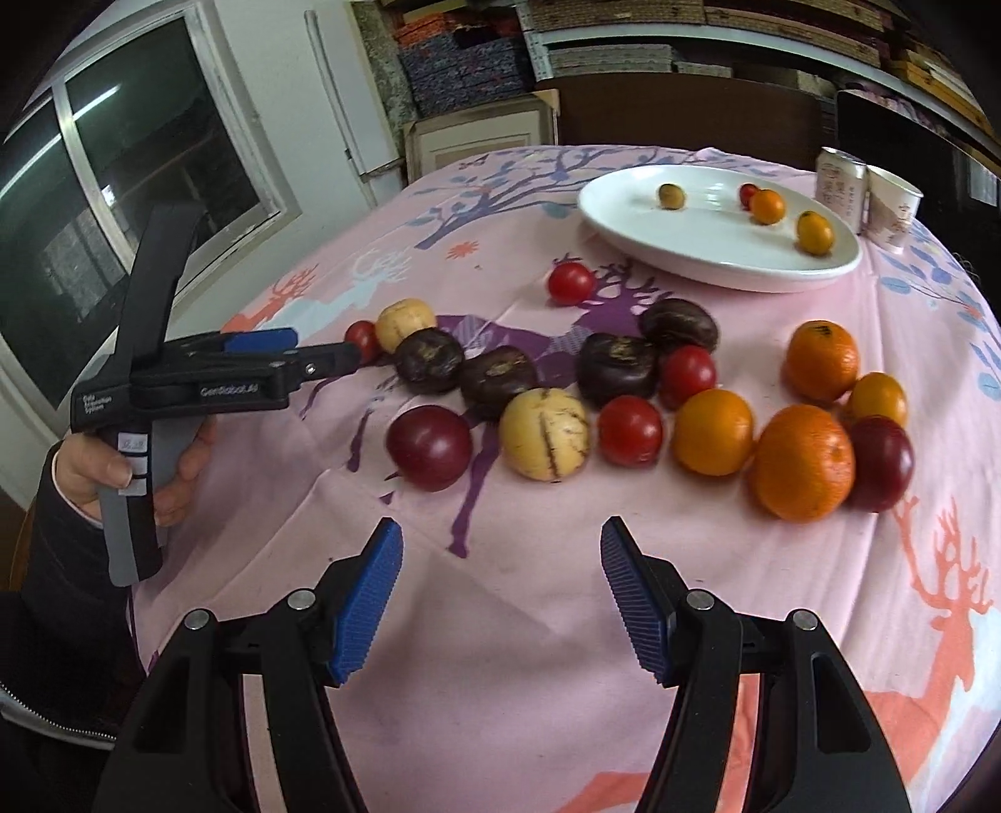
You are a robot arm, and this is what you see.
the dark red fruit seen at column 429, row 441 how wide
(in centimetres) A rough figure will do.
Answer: 4 cm
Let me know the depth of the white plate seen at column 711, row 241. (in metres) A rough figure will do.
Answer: 0.26 m
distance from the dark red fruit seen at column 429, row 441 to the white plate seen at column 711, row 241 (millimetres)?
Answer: 277 mm
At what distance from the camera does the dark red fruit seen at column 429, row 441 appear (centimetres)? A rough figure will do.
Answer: 16 cm
